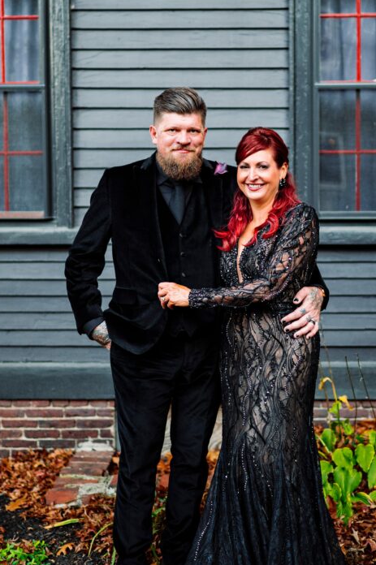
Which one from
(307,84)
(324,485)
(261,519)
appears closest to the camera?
(261,519)

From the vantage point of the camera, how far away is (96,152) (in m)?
5.86

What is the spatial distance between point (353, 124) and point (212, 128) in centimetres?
103

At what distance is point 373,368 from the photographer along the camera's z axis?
19.0 feet

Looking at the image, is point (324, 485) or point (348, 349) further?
point (348, 349)

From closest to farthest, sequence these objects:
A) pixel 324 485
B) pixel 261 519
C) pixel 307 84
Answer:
pixel 261 519
pixel 324 485
pixel 307 84

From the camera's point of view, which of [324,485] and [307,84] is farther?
[307,84]

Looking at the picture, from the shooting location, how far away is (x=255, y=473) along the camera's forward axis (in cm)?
322

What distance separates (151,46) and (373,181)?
1.87 meters

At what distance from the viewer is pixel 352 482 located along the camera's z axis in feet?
13.6

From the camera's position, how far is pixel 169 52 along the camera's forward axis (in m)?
5.77

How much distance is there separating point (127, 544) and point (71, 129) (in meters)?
3.26

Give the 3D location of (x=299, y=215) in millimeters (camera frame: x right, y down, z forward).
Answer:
(440, -265, 3202)

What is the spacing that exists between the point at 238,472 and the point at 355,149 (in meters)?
3.25

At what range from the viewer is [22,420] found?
5.97m

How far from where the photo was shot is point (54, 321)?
5.93 metres

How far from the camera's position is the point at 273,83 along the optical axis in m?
5.73

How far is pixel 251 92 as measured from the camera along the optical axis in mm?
5749

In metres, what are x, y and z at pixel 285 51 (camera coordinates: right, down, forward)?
(0.69, -1.64, 5.71)

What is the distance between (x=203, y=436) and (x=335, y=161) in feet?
9.63

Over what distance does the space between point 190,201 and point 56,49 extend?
2.75m

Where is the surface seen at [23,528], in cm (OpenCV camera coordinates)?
(-91, 137, 460)

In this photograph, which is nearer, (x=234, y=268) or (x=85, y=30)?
(x=234, y=268)
